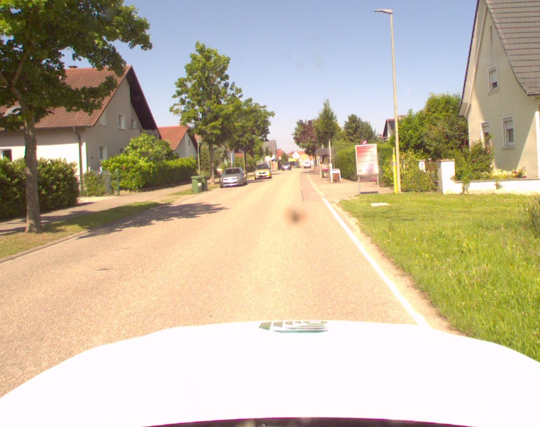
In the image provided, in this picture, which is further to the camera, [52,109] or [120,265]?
[52,109]

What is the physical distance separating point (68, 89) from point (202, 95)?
22035mm

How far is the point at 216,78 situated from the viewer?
111 feet

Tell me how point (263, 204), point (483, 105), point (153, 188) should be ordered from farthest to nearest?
point (153, 188) → point (483, 105) → point (263, 204)

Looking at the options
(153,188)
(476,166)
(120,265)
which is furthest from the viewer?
(153,188)

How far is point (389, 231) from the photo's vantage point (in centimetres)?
818

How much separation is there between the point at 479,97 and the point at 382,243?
19030 mm

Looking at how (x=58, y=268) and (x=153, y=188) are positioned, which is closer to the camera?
(x=58, y=268)

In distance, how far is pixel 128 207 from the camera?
18.1 metres

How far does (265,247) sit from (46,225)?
27.8 feet

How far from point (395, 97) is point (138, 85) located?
24979 millimetres

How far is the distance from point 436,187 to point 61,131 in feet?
78.4

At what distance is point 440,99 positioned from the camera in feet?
96.1

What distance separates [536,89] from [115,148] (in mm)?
28395

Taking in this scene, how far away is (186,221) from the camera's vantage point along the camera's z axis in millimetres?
12351

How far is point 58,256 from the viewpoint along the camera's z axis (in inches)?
329

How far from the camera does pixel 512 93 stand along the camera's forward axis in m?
18.7

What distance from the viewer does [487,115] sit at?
70.8 ft

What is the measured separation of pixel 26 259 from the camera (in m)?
8.44

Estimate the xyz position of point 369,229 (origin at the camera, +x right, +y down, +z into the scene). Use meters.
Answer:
(2.11, 0.33, 8.90)

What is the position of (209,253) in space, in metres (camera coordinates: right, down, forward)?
(-1.04, 0.66, 7.48)

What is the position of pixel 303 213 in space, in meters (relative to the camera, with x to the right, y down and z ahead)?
(1.05, -0.02, 12.82)

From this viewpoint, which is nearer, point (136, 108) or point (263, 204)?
point (263, 204)
